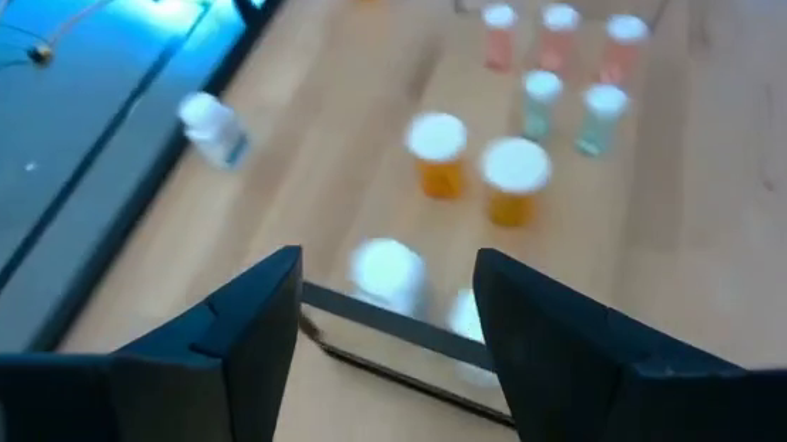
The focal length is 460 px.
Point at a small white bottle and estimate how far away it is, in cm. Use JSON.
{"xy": [213, 129], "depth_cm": 48.7}
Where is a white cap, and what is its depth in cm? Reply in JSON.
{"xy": [516, 166], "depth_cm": 32.7}
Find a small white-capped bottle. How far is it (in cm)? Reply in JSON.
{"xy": [604, 97], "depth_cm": 34.6}
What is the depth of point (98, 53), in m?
2.214
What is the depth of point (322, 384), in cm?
38.6
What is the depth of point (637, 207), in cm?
40.5
